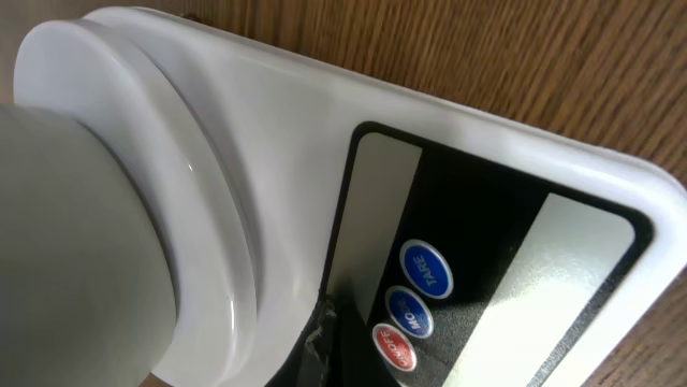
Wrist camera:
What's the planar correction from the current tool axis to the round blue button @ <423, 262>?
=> Shift it 19 mm right and 24 mm up.
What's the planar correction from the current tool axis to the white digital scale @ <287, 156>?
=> Shift it 13 mm left and 42 mm up.
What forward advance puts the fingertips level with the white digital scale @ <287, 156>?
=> About 12 mm.
